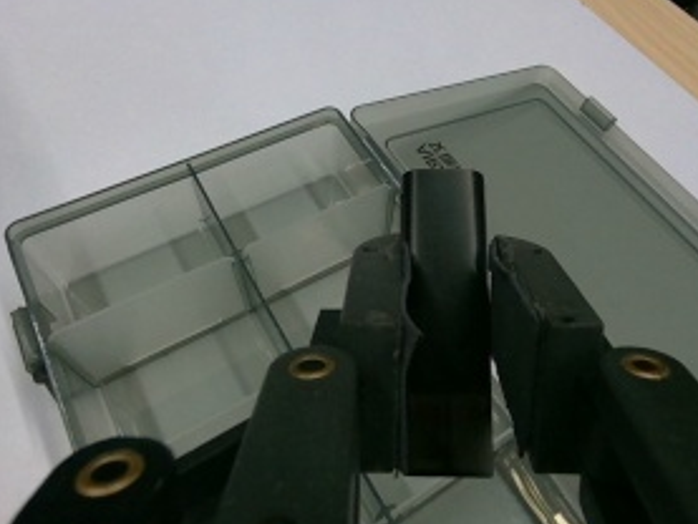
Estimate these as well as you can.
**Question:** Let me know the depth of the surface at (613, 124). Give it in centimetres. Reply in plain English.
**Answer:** The surface at (613, 124) appears at a camera distance of 27.6 cm.

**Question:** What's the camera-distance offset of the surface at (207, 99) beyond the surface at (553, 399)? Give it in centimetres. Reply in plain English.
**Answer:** The depth gap between the surface at (553, 399) and the farther surface at (207, 99) is 21.9 cm.

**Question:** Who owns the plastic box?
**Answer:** I can't tell who owns it from the photo.

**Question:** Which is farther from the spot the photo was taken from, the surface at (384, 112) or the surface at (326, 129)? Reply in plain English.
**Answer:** Comparing the surface at (384, 112) with the surface at (326, 129), the object at greater depth is the surface at (384, 112).

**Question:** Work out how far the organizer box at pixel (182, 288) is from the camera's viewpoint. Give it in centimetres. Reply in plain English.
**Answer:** From the viewpoint of this photo, the organizer box at pixel (182, 288) is 19.2 cm away.

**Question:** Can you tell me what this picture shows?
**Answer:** A black gripper with a black block between its jaws is above an open, see-through grey plastic box with compartments on a white surface.

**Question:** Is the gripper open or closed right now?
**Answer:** It is partly open, with a black object between its jaws.

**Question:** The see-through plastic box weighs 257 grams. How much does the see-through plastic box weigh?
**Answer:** 257 grams.

